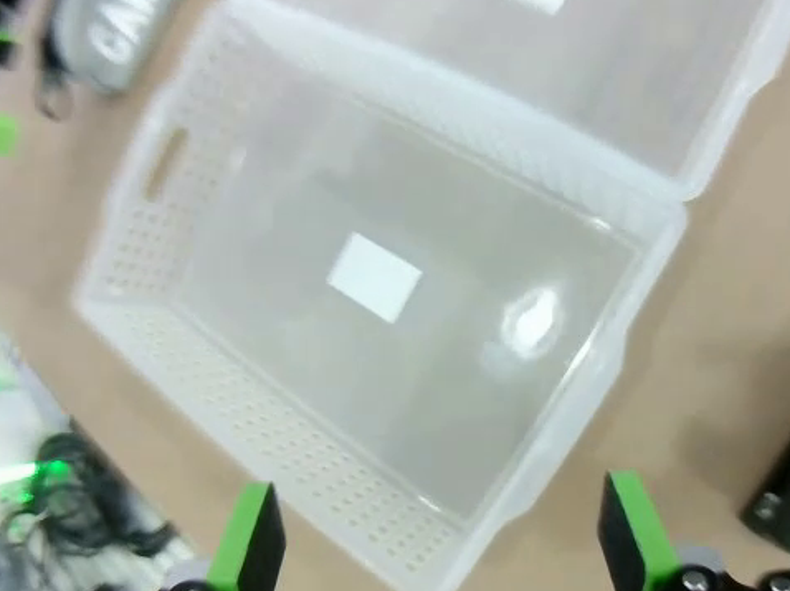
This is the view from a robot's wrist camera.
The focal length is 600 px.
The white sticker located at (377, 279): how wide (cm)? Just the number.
3.5
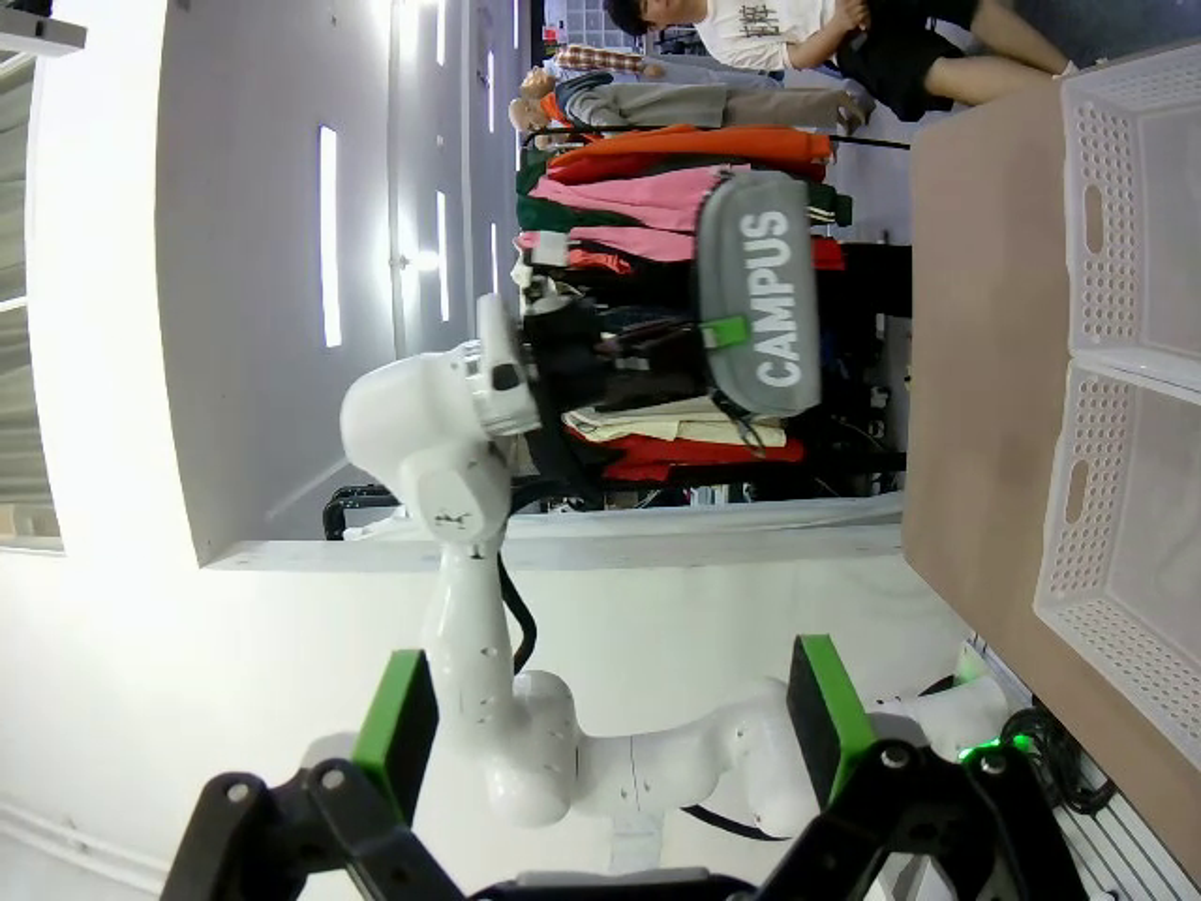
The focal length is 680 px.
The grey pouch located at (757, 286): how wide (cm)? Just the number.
10.0
